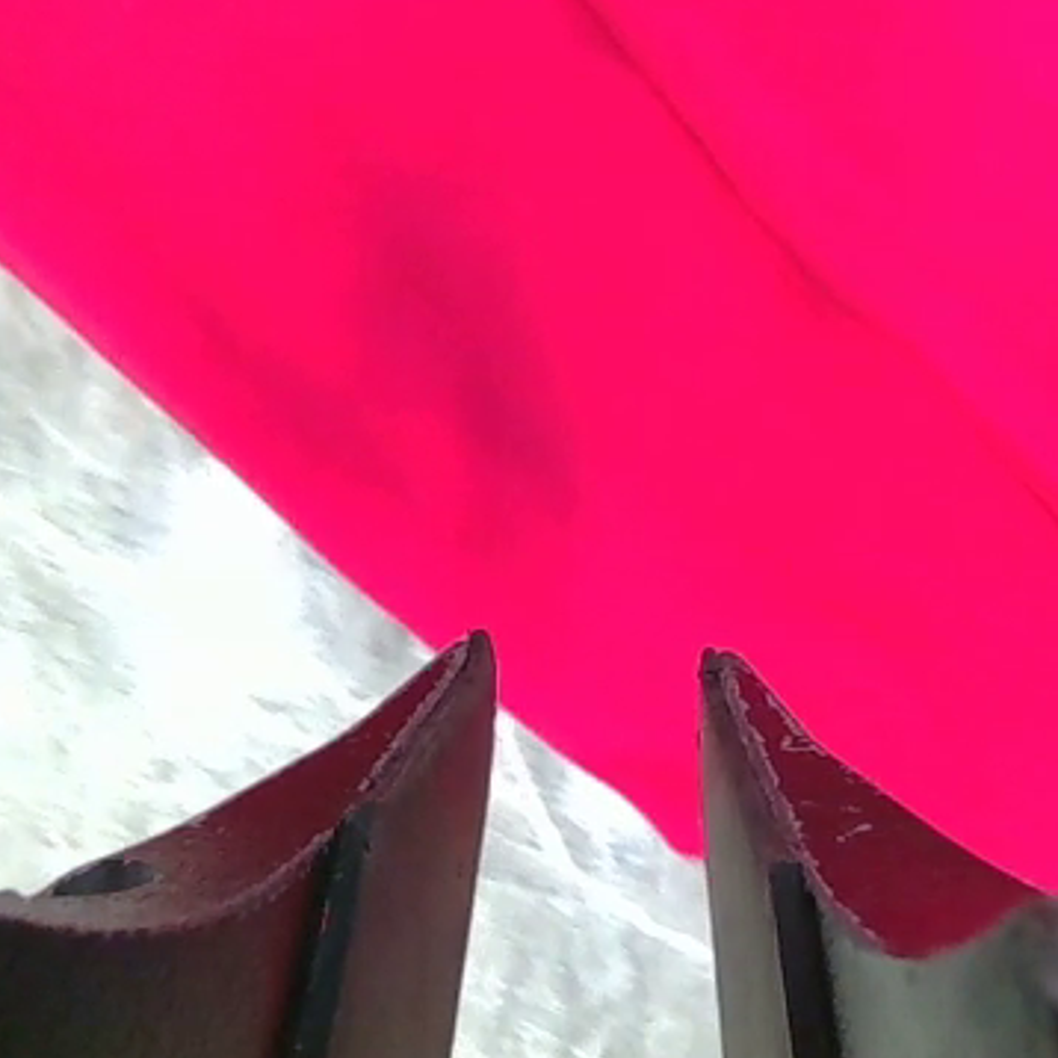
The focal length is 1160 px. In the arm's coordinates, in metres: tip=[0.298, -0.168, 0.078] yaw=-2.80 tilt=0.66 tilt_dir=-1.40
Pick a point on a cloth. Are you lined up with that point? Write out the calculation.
Cloth: at (823, 294)
Spot straight below the gripper: (563, 549)
Gap right in the image ≈ 0.046 m
Gap up in the image ≈ 0.046 m
Image right, in the arm's axes = (cos(yaw), sin(yaw)) = (cos(-2.80), sin(-2.80)) = (-0.942, -0.335)
Image up, in the arm's axes = (-sin(yaw), cos(yaw)) = (0.335, -0.942)
Move = gap right × image right + gap up × image up = 0.046 × (-0.942, -0.335) + 0.046 × (0.335, -0.942) = (-0.028, -0.059) m
Target = tip + move = (0.298, -0.168) + (-0.028, -0.059) = (0.270, -0.227) m
Distance to move = √((-0.028)² + (-0.059)²) = 0.065 m
Lined up (within 0.02 m)? 0.065 ≥ 0.02, so no
